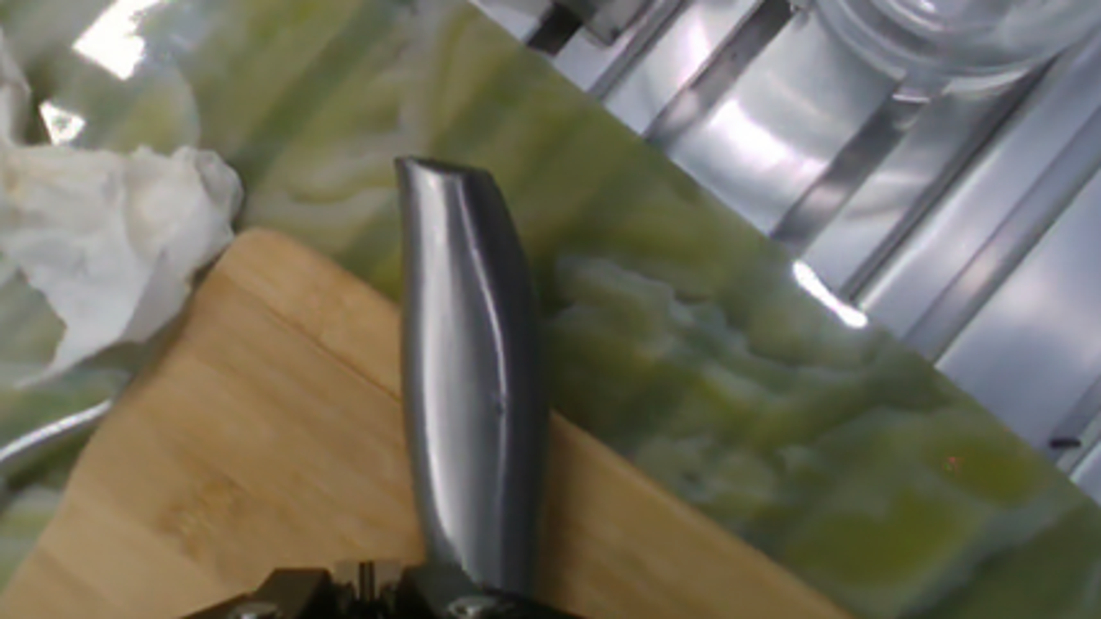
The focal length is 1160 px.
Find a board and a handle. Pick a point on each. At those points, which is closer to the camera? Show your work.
Board: at (239, 479), depth ≈ 27.9 cm
Handle: at (473, 378), depth ≈ 25.1 cm
Depths: 25.1 < 27.9
Closer to the camera: handle
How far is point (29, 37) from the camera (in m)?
0.32
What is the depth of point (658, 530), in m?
0.27
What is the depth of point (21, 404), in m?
0.31
